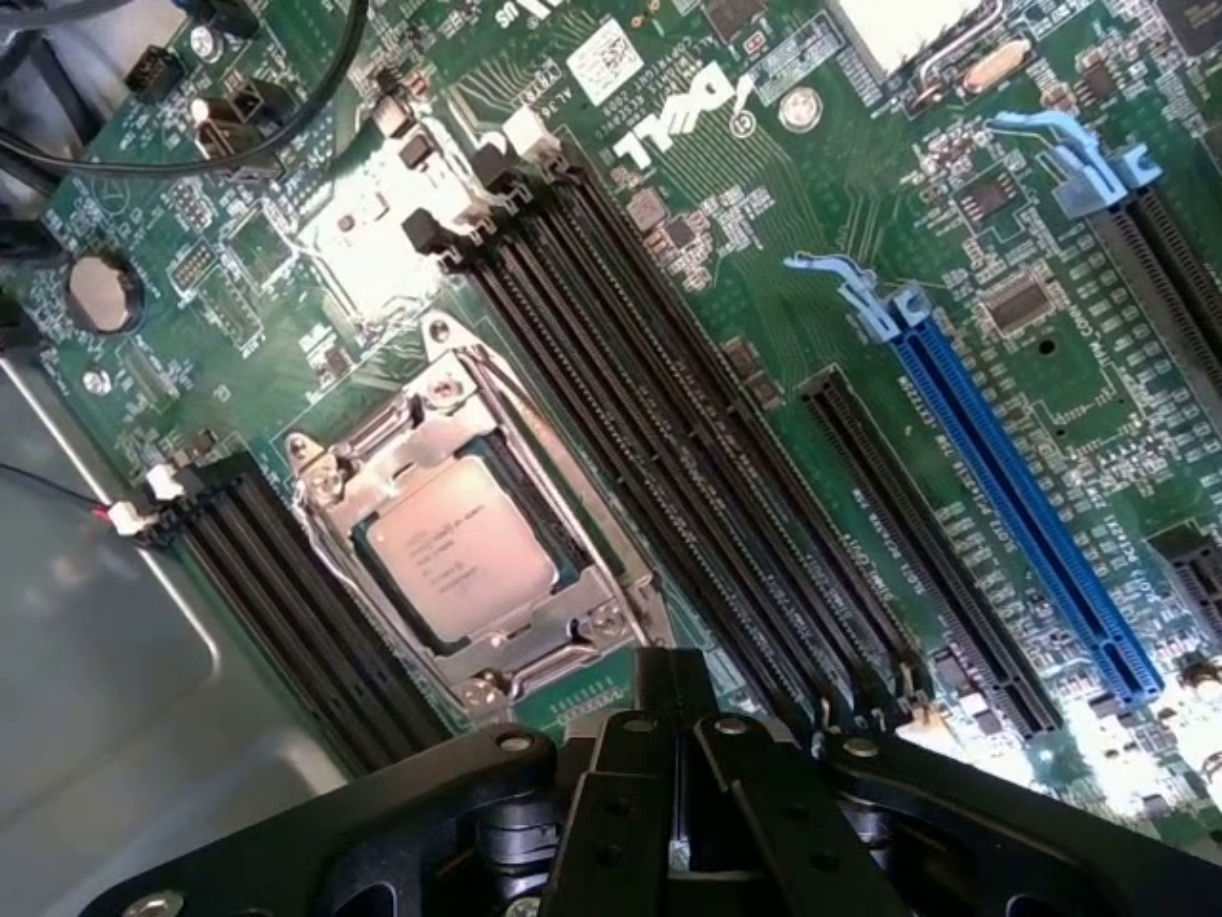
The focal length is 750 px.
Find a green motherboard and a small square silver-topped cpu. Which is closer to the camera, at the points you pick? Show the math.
Green motherboard: pixel (757, 134), depth ≈ 15.1 cm
Small square silver-topped cpu: pixel (461, 549), depth ≈ 19.0 cm
Comparison: 15.1 < 19.0
Closer: green motherboard
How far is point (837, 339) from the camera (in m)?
0.16
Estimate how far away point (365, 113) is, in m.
0.17
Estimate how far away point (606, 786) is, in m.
0.09
